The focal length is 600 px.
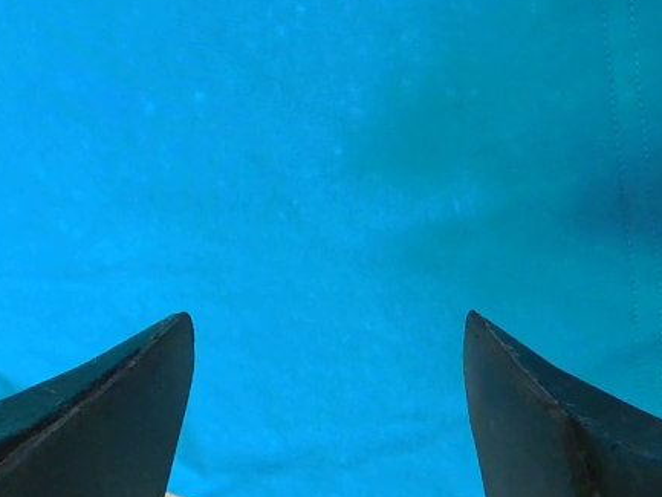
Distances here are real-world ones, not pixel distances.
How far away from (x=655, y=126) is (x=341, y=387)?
0.140 m

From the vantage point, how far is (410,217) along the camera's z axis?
196mm

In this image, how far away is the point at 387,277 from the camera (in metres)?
0.207

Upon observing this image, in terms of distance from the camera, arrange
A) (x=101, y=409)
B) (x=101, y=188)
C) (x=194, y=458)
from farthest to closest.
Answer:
(x=194, y=458)
(x=101, y=188)
(x=101, y=409)

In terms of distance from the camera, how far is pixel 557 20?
0.524 feet

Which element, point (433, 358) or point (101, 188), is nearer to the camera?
point (433, 358)

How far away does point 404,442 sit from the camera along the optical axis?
0.749ft

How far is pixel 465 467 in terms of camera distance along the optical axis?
0.725 ft

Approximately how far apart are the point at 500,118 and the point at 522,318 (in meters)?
0.065

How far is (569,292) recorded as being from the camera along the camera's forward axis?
18.3cm

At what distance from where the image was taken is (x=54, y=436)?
81 mm

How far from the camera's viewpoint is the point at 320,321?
22.4 centimetres

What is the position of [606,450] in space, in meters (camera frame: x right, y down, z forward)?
(0.031, 0.023, 0.067)

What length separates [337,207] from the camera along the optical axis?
205mm

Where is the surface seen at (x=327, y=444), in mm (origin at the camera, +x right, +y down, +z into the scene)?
(-1, 80, 244)

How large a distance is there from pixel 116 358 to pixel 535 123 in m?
0.128

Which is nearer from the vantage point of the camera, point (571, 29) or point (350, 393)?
point (571, 29)

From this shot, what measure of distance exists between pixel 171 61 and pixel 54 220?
0.097 metres

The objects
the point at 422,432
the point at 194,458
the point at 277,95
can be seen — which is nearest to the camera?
the point at 277,95

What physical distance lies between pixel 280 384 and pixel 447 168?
0.113 m

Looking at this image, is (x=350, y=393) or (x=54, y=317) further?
(x=54, y=317)

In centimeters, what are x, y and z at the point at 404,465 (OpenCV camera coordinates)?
(2.9, 8.5, 23.2)
